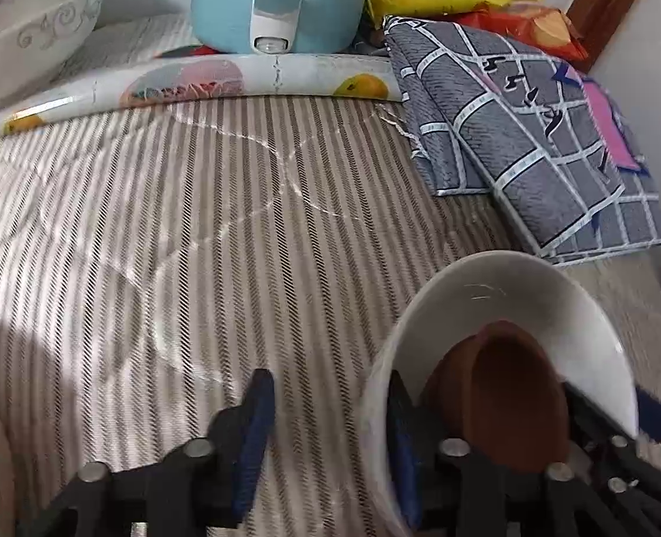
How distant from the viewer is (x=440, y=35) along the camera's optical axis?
7.61 inches

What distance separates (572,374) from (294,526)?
0.448ft

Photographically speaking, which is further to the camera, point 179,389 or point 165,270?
point 165,270

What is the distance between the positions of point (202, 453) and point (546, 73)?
0.315m

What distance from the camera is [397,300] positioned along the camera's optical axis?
0.172 m

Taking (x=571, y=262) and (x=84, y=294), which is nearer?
(x=84, y=294)

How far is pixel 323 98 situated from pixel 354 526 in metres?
0.256

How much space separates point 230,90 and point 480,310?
0.197 meters

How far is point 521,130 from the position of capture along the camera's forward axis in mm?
165

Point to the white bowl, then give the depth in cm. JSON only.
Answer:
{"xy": [536, 292], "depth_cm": 13.2}

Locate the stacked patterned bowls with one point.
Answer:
[9,46]

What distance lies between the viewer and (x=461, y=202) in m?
0.216

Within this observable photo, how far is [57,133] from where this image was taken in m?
0.182

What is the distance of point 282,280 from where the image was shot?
165 mm

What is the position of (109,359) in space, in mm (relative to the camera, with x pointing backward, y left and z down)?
(-129, 95, 38)

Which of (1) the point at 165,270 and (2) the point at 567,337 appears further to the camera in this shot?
(1) the point at 165,270

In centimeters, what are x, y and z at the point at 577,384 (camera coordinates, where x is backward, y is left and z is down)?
(-12.8, -11.2, 5.0)

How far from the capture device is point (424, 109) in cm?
20.2

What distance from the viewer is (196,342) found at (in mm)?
142
